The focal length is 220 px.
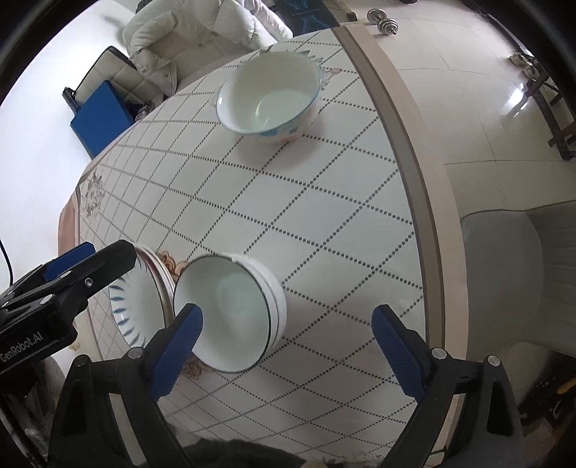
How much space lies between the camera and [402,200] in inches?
7.94

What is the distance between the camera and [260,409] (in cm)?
25.6

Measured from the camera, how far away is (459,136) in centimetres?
68.4

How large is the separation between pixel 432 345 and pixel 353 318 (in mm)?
101

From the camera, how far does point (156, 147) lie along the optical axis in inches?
12.59

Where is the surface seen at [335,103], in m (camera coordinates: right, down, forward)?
(0.059, -0.169, 0.221)

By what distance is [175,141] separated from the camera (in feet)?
0.992

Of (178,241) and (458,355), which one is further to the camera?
(178,241)

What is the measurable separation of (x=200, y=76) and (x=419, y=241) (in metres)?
0.965

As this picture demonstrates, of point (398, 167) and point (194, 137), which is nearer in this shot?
point (398, 167)

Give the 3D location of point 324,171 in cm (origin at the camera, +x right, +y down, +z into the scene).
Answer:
(4.1, -7.9, 22.8)

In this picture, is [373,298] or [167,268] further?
[167,268]

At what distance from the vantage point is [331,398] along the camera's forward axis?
0.224m

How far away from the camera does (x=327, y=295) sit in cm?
22.7

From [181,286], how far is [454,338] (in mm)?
300

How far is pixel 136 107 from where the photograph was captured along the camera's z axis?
29.95 inches

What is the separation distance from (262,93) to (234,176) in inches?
4.74
